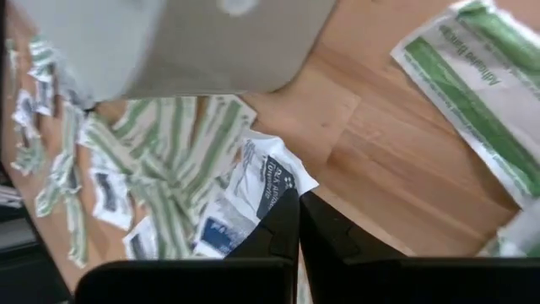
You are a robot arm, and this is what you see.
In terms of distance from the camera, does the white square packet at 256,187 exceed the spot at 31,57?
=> no
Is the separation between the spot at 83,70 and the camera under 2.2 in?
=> no
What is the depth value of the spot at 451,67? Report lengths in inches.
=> From the viewpoint of this photo, the spot at 451,67 is 3.8 in away.
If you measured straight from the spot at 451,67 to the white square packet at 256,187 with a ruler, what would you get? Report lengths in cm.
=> Between the spot at 451,67 and the white square packet at 256,187, the distance is 10.3 cm.
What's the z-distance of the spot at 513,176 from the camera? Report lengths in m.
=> Measured from the camera, the spot at 513,176 is 0.090 m away.
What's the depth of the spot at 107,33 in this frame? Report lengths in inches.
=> In this image, the depth of the spot at 107,33 is roughly 2.9 in.
